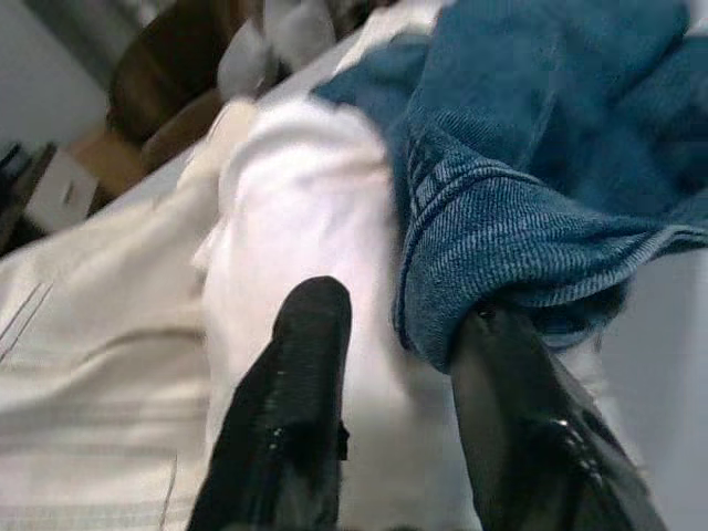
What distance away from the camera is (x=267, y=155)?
8.37 inches

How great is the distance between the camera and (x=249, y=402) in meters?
0.064

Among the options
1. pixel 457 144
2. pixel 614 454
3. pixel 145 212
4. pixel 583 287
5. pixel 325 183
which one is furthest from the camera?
pixel 145 212

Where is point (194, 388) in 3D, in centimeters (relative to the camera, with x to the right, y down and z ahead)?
(-7.7, 5.8, 21.6)

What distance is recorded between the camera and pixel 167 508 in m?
0.196

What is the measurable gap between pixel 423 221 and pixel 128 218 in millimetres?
261

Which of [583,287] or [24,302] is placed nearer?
[583,287]

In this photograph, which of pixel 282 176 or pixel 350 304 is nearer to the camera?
pixel 350 304

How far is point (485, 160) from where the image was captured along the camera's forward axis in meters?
0.107

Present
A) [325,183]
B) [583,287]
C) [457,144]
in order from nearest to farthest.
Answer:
[583,287]
[457,144]
[325,183]

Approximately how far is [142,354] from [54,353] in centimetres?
4.4

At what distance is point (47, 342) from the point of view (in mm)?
227

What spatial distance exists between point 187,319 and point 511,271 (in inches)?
7.44

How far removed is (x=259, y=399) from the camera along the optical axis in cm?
6.4

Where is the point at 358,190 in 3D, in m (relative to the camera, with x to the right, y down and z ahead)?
(0.002, -0.032, 0.186)

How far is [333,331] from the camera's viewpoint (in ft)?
0.255

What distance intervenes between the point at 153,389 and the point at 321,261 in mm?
118

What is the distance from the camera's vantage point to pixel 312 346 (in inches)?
2.84

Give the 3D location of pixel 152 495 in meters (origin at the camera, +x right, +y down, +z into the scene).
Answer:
(-0.090, 0.101, 0.200)

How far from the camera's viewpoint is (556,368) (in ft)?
0.224

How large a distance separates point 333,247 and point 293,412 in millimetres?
108

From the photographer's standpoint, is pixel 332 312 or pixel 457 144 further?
pixel 457 144

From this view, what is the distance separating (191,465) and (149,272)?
0.116 metres
